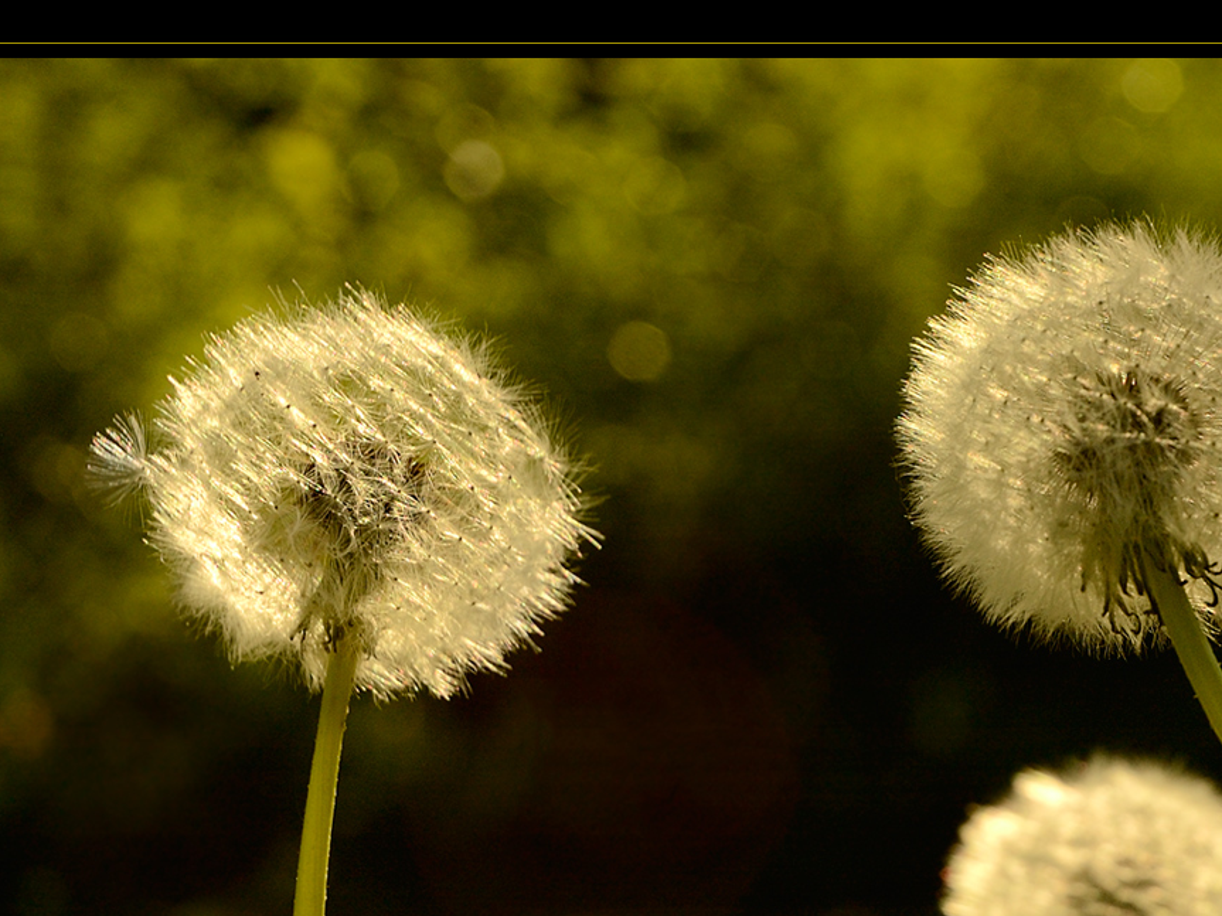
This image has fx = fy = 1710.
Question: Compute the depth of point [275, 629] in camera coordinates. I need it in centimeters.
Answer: 18.9 cm

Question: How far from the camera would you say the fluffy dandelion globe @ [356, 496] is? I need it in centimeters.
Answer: 18.1 cm

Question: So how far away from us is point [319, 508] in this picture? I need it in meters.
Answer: 0.180 m

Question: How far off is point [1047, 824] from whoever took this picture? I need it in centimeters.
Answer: 20.0 cm

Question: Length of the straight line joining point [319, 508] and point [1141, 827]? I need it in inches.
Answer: 3.9 in

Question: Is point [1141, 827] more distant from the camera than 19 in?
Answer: No

